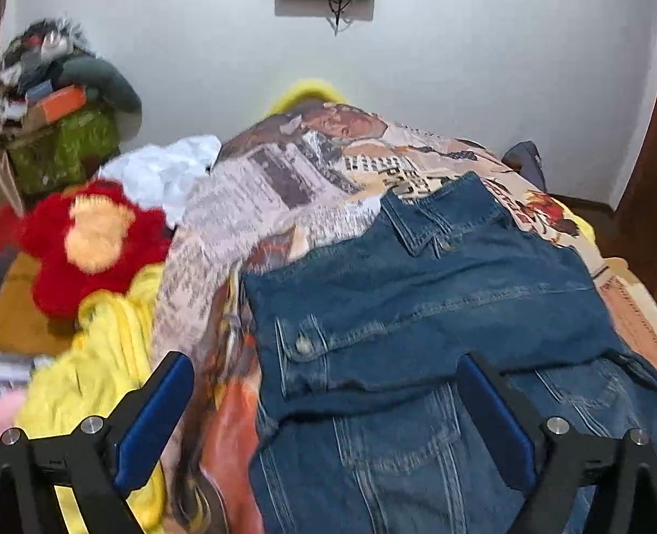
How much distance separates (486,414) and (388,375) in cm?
23.0

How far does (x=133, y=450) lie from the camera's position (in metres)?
0.062

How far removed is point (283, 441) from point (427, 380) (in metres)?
0.149

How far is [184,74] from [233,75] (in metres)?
0.240

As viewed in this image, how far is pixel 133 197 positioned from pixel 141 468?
759 mm

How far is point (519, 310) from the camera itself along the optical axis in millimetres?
341

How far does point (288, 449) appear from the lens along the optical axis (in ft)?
0.884

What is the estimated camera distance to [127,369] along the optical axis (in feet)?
0.944

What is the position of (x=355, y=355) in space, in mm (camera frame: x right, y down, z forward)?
(27, 89, 326)

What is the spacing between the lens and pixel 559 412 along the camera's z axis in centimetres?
25.1

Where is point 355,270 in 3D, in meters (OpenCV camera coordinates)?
(0.033, 0.005, 0.409)

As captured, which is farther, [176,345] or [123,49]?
[123,49]

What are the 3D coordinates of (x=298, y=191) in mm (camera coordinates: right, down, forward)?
(-55, -140, 605)

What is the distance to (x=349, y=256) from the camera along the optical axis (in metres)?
0.425

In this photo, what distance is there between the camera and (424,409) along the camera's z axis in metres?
0.280

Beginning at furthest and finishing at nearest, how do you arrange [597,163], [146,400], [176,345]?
[597,163] > [176,345] > [146,400]

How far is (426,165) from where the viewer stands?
67.0 centimetres

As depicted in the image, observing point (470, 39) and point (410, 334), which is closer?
point (410, 334)

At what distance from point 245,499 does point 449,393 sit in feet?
0.704

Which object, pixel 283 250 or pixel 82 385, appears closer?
pixel 82 385

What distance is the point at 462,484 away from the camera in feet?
0.700

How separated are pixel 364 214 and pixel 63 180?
4.439 feet

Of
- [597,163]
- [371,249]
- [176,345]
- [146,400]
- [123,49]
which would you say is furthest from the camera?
[597,163]
